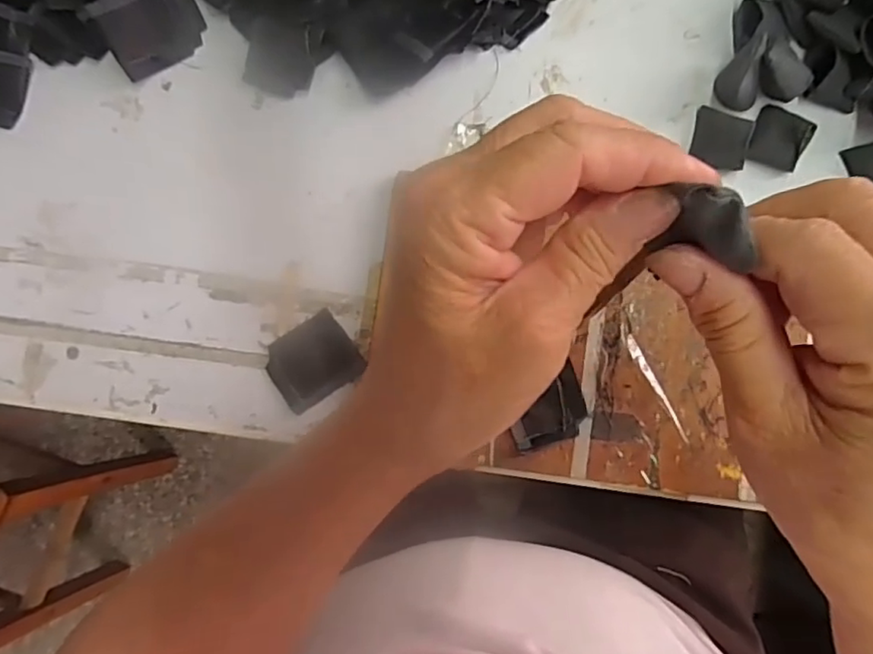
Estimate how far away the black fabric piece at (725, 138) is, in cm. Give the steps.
Edges: (728, 113), (714, 169)
Actual size: about 3.8 cm
Apparent size = sqrt((728 - 714)^2 + (169 - 113)^2) = 58 px
Focal length: about 600 px
Depth = focal length * actual size / apparent size = 600 * 3.8 / 58 = 39.3 cm
